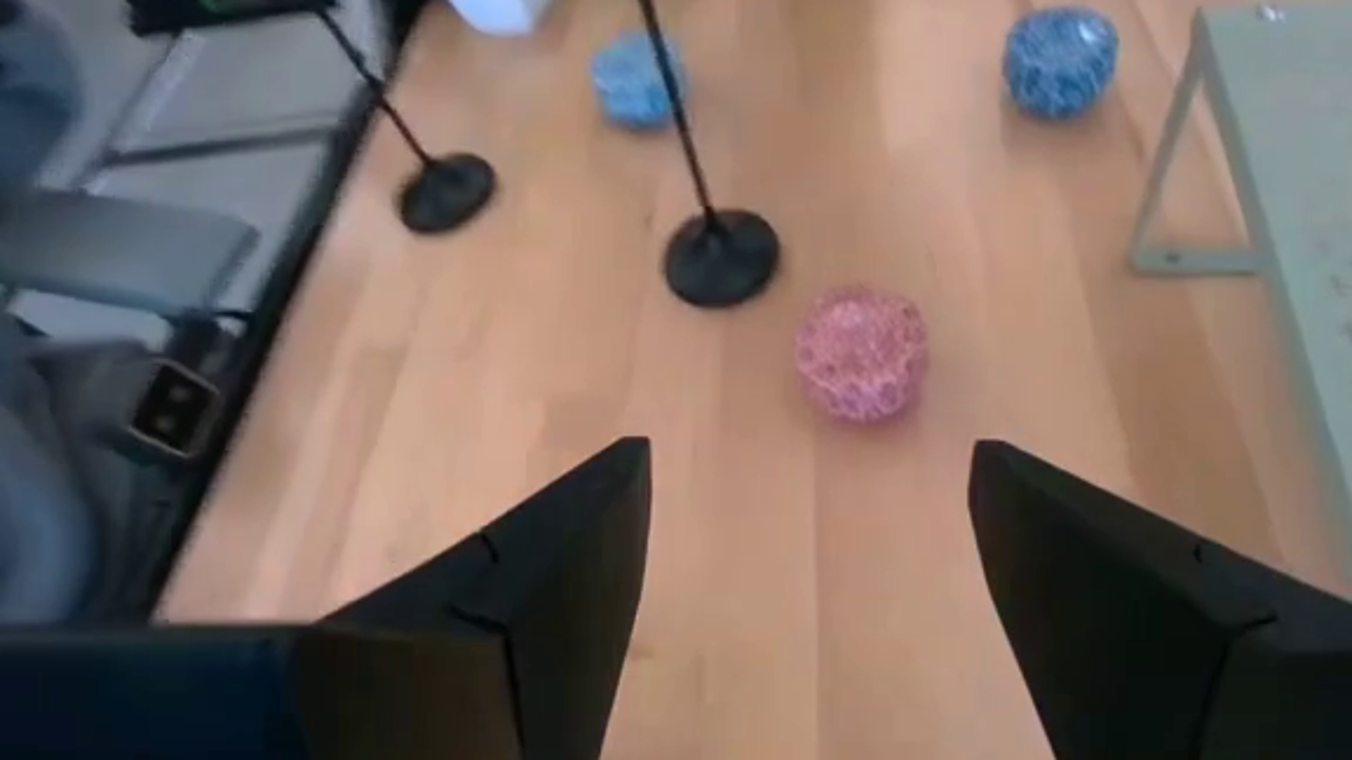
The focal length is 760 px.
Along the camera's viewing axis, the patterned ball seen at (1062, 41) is 0.431 metres out.
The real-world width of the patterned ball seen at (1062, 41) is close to 0.060 metres.
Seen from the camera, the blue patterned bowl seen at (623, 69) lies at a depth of 0.490 metres.
